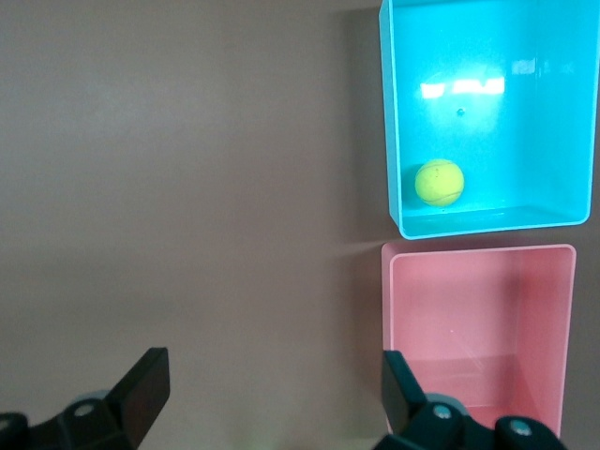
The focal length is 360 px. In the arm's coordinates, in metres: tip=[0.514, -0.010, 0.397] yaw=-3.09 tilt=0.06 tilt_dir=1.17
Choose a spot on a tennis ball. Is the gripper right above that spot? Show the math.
Tennis ball: at (441, 180)
Going straight down, the gripper lands at: (299, 222)
Error right in the image ≈ 0.195 m
Error up in the image ≈ 0.064 m
Image right, in the arm's axes = (cos(yaw), sin(yaw)) = (cos(-3.09), sin(-3.09)) = (-0.999, -0.052)
Image up, in the arm's axes = (-sin(yaw), cos(yaw)) = (0.052, -0.999)
Move = error right × image right + error up × image up = 0.195 × (-0.999, -0.052) + 0.064 × (0.052, -0.999) = (-0.191, -0.074) m
New position = tip + move = (0.514, -0.010) + (-0.191, -0.074) = (0.323, -0.084) m
Length of the move = √((-0.191)² + (-0.074)²) = 0.205 m
Lined up (within 0.02 m)? 0.205 ≥ 0.02, so no
